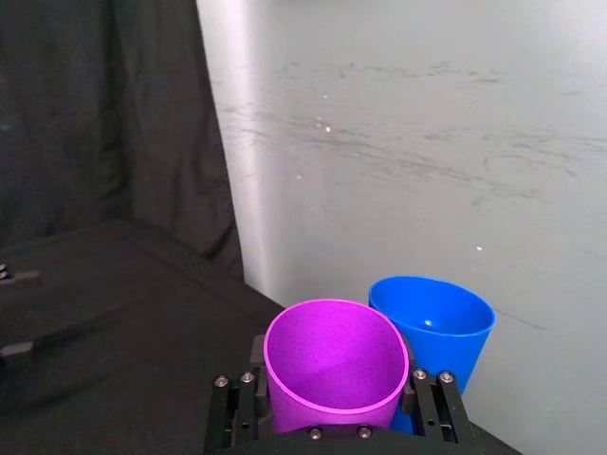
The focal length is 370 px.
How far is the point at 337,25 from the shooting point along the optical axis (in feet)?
2.097

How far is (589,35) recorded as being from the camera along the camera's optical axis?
1.318 feet

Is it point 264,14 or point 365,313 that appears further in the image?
point 264,14

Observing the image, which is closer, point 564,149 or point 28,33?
point 564,149

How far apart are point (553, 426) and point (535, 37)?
54.8 cm

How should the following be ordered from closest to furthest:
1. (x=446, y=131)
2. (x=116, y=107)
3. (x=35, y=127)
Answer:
(x=446, y=131)
(x=35, y=127)
(x=116, y=107)

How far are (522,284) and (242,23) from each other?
75.3cm

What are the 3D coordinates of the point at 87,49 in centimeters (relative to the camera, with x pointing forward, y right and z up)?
(66.7, -38.8, 32.2)

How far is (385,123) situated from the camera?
24.53 inches

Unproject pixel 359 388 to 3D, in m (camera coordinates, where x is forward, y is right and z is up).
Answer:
(0.167, 0.026, -0.072)

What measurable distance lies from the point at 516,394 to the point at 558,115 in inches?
16.87

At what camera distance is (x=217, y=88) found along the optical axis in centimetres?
95.6

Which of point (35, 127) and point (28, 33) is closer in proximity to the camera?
point (28, 33)

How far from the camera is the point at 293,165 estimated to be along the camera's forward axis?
0.831m

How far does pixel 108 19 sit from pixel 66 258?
0.440 m

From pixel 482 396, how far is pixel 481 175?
38.5 centimetres

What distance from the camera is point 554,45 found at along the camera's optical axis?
0.426m

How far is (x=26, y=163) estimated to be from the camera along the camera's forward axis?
66.5 cm

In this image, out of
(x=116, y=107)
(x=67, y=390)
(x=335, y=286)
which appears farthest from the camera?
(x=335, y=286)

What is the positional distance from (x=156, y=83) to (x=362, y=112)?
0.429 m

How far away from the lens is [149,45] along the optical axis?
0.735 m

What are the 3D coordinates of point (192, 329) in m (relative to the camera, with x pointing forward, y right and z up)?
(0.455, -0.135, -0.124)

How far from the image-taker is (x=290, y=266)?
95.7cm
